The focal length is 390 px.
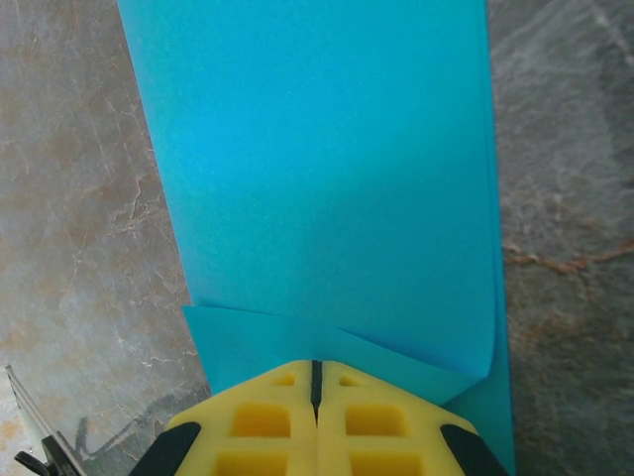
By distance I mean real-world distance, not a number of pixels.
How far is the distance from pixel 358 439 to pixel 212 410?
0.026m

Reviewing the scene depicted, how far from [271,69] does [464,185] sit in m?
0.045

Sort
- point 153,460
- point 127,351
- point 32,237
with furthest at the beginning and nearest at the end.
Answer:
point 32,237 → point 127,351 → point 153,460

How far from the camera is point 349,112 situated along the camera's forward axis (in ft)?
0.229

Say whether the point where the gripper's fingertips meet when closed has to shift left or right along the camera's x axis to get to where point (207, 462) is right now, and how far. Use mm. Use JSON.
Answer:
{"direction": "left", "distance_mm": 17}

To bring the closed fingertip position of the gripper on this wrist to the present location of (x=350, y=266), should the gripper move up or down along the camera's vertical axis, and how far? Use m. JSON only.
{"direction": "up", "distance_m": 0.029}

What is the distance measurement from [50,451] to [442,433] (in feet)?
1.790

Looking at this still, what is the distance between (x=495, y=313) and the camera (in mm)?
62

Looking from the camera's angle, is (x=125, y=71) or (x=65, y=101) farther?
(x=65, y=101)

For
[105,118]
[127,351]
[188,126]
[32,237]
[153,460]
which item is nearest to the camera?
[153,460]

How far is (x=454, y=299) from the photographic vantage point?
0.218ft

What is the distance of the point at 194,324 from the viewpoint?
0.128 m

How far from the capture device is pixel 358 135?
70 mm

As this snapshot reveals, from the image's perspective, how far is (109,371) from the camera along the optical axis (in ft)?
0.724

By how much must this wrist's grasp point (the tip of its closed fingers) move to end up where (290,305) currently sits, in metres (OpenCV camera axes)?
(-0.008, -0.018, 0.001)

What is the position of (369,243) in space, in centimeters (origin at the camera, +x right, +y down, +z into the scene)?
(0.9, 0.2, 7.5)

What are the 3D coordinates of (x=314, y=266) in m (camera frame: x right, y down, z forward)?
(-0.001, 0.007, 0.086)

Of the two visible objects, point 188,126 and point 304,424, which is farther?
point 188,126

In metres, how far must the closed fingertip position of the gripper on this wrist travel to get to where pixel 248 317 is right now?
0.028

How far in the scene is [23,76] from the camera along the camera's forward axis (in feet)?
0.609

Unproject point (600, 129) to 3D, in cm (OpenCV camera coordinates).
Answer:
(3.5, -1.3, 4.7)

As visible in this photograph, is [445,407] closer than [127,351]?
Yes

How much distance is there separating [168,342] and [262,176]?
9.7 cm

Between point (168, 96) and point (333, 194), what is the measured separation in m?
0.060

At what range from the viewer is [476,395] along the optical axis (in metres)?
0.069

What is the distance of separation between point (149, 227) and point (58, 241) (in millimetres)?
120

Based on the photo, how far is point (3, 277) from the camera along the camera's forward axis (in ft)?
1.266
